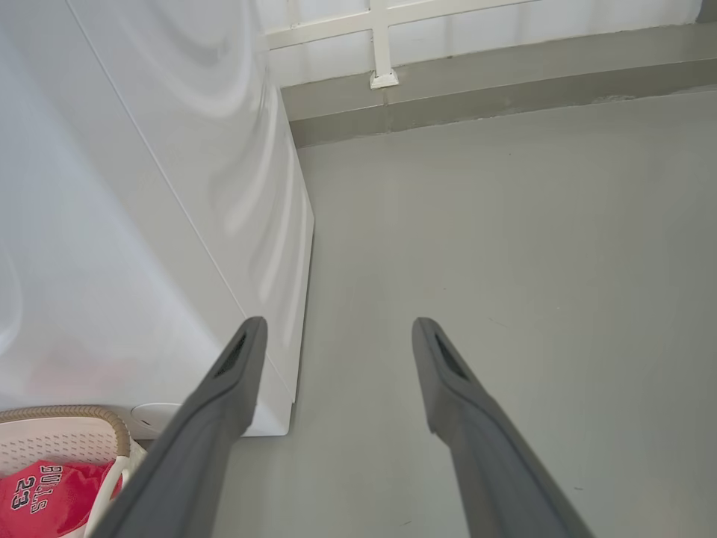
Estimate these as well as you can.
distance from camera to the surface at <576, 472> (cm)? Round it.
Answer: About 39 centimetres
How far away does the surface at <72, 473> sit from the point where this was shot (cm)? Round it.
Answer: About 40 centimetres
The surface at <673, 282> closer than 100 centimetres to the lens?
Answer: Yes
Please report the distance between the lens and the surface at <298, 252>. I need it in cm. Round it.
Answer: About 56 centimetres
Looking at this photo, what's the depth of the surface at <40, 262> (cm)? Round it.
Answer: About 21 centimetres
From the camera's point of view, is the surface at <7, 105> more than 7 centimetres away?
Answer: Yes
